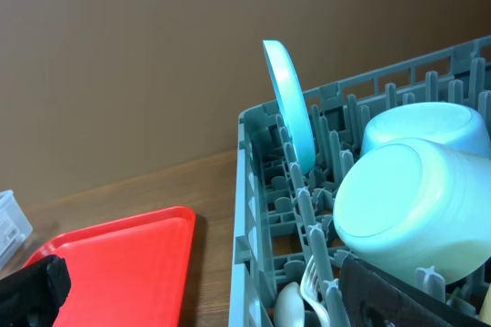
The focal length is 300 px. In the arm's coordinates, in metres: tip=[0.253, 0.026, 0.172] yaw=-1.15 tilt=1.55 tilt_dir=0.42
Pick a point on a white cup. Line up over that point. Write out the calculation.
White cup: pixel (416, 213)
Where the gripper would land: below the image
Offset right in the image ≈ 0.116 m
Offset up in the image ≈ 0.086 m
Image right, in the arm's axes = (cos(yaw), sin(yaw)) = (cos(-1.15), sin(-1.15)) = (0.408, -0.913)
Image up, in the arm's axes = (-sin(yaw), cos(yaw)) = (0.913, 0.408)
Move = offset right * image right + offset up * image up = 0.116 * (0.408, -0.913) + 0.086 * (0.913, 0.408) = (0.126, -0.071) m
Target = tip + move = (0.253, 0.026) + (0.126, -0.071) = (0.379, -0.045) m
Distance to move = sqrt(0.126^2 + (-0.071)^2) = 0.145 m
Lined up already (within 0.02 m)? 0.145 >= 0.02, so no
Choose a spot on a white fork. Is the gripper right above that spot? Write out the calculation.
White fork: pixel (309, 282)
Where the gripper would land: below the image
Offset right in the image ≈ 0.041 m
Offset up in the image ≈ 0.107 m
Image right, in the arm's axes = (cos(yaw), sin(yaw)) = (cos(-1.15), sin(-1.15)) = (0.408, -0.913)
Image up, in the arm's axes = (-sin(yaw), cos(yaw)) = (0.913, 0.408)
Move = offset right * image right + offset up * image up = 0.041 * (0.408, -0.913) + 0.107 * (0.913, 0.408) = (0.114, 0.006) m
Target = tip + move = (0.253, 0.026) + (0.114, 0.006) = (0.367, 0.032) m
Distance to move = sqrt(0.114^2 + 0.006^2) = 0.114 m
Lined up (within 0.02 m)? 0.114 >= 0.02, so no
